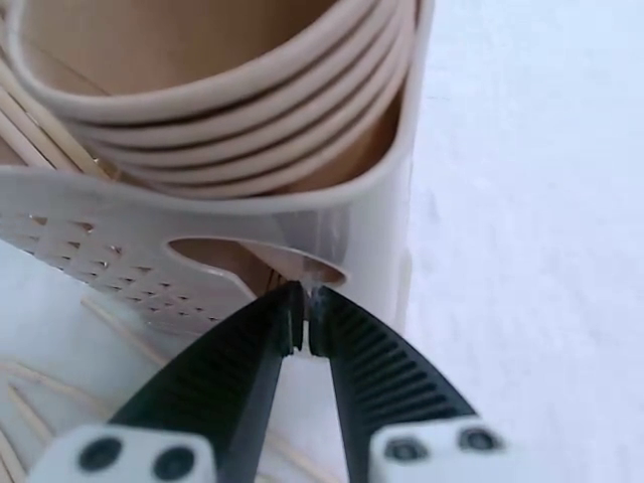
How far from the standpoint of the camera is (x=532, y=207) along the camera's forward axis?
9.65 inches

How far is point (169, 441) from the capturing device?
0.073 m

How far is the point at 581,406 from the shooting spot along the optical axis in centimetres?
19.7

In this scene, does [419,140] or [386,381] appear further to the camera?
[419,140]

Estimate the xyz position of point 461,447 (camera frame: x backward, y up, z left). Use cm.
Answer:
(-7.4, -3.4, -2.3)

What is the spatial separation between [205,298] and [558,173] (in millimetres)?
201

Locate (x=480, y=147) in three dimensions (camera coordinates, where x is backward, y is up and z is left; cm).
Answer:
(-26.9, 5.1, -9.7)

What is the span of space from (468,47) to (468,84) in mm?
34

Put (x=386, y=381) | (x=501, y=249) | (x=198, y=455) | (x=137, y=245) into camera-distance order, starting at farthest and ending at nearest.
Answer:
(x=501, y=249)
(x=137, y=245)
(x=386, y=381)
(x=198, y=455)

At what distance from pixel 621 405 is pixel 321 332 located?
15.3 centimetres

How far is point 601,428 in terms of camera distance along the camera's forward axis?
0.628 feet

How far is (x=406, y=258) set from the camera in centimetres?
24.4

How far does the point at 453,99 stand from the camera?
0.954 ft

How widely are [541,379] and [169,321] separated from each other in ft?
0.565

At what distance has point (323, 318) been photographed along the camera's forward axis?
12.4 centimetres

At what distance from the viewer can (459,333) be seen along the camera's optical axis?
0.723 ft

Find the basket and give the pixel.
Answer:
(377,236)

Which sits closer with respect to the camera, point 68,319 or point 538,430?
point 538,430
